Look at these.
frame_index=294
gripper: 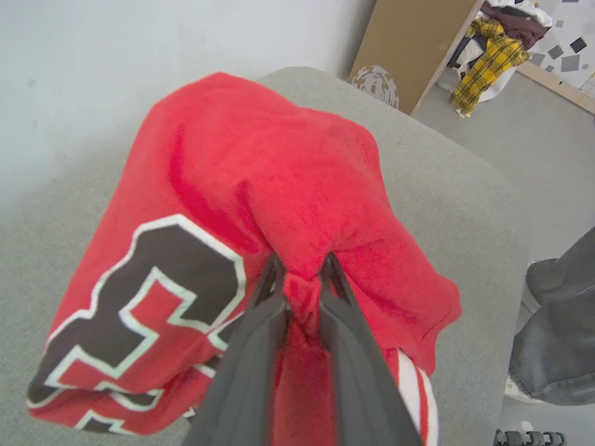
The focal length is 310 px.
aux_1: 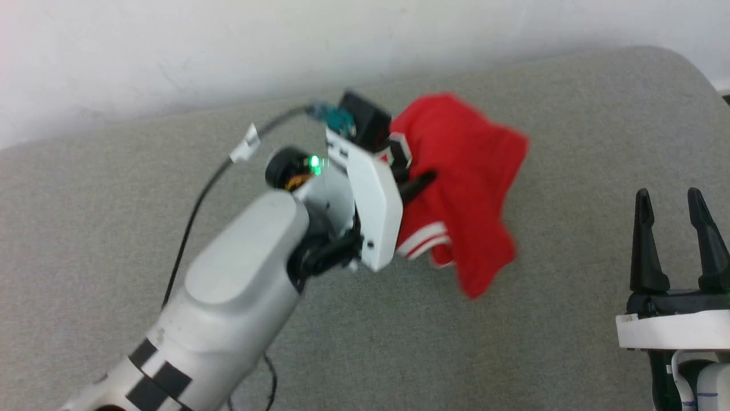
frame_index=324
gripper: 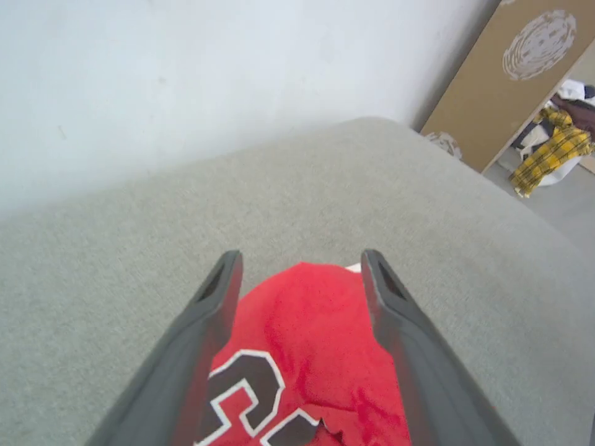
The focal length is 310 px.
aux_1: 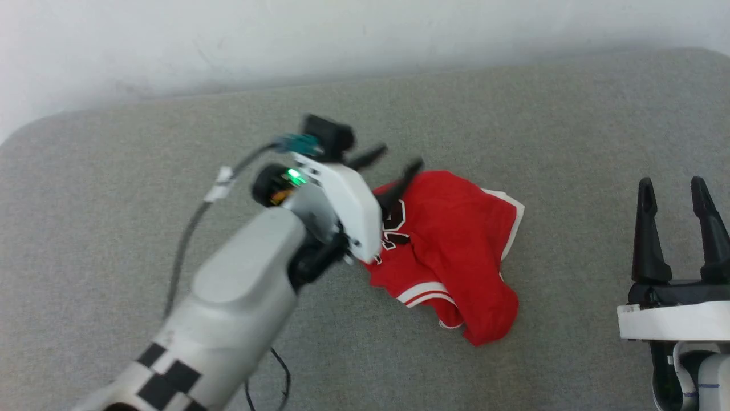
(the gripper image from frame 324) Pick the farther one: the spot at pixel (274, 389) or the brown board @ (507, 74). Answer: The brown board @ (507, 74)
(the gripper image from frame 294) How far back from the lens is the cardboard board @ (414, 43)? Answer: 0.835 m
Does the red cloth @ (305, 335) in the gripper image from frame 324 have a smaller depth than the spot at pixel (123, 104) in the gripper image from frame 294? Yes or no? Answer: Yes
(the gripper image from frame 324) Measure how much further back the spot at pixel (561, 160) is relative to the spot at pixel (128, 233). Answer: 0.715 m
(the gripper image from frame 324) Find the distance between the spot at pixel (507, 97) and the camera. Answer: 0.795 m
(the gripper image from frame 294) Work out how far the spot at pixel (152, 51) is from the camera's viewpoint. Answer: 0.449 m
